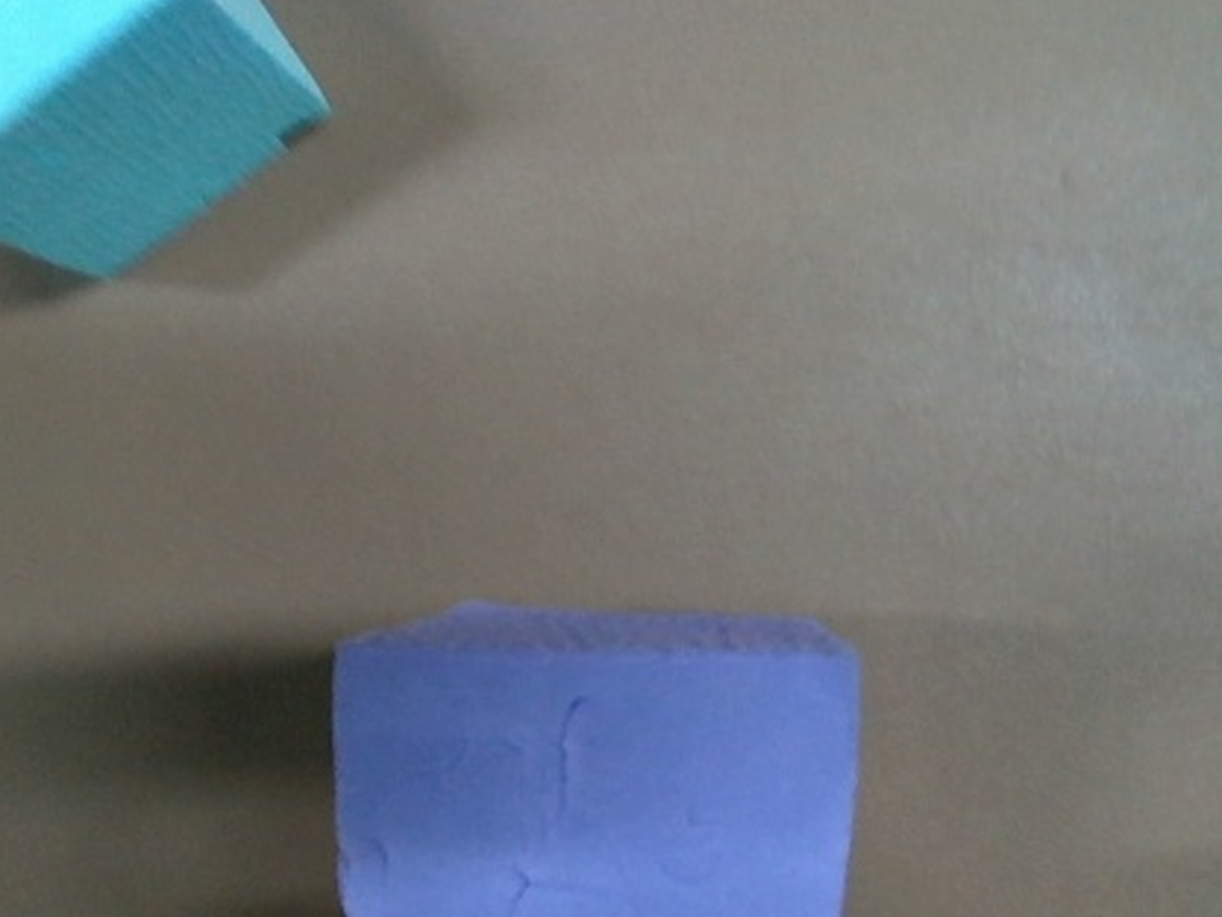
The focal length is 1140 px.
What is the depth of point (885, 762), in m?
0.22
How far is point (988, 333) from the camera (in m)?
0.22
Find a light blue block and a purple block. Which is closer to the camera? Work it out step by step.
Light blue block: at (33, 42), depth ≈ 16.7 cm
Purple block: at (594, 806), depth ≈ 11.9 cm
Comparison: 11.9 < 16.7
Closer: purple block
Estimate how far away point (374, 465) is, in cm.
22.7
